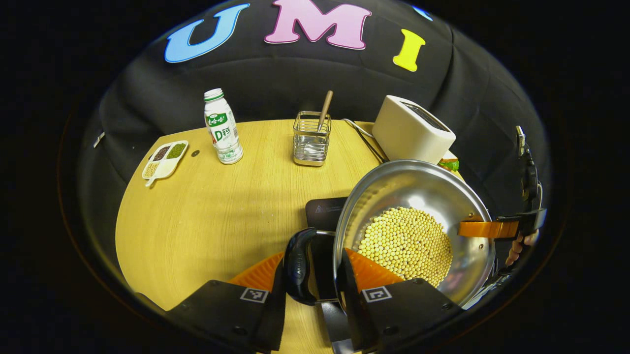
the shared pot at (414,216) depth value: 8.3 in.
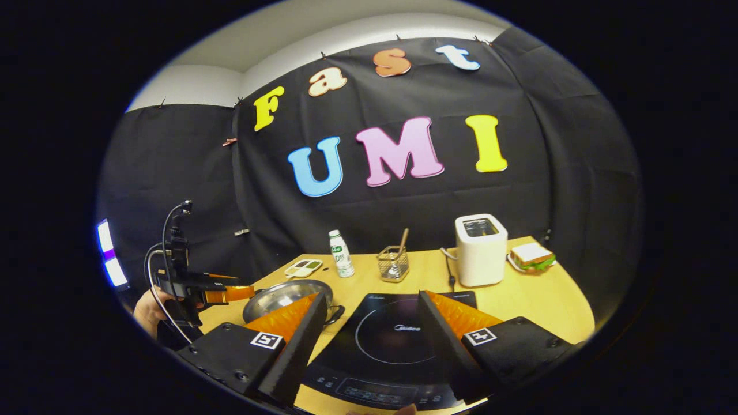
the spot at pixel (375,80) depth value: 29.2 in.
